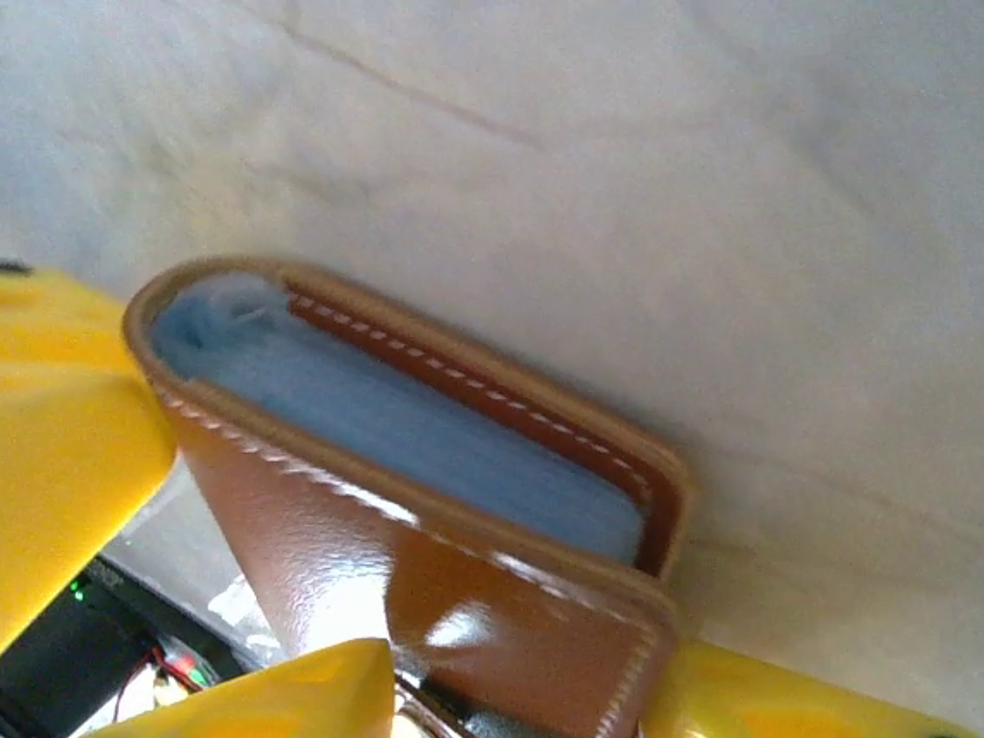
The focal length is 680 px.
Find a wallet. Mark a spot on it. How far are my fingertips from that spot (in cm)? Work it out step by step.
Where the fingertips would meet: pixel (513, 670), depth ≈ 9.3 cm
Wallet: pixel (410, 491), depth ≈ 6.9 cm
Ahead = object depth - fingertip depth = 6.9 - 9.3 = -2.4 cm
Right of the fingertips ≈ -1.1 cm
Down from the fingertips ≈ -2.7 cm
Total distance = √(ahead² + right² + down²) = √((-2.4)² + (-1.1)² + (-2.7)²) = 3.8 cm
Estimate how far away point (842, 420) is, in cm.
6.1
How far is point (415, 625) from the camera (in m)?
0.084
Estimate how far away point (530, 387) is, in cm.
7.4
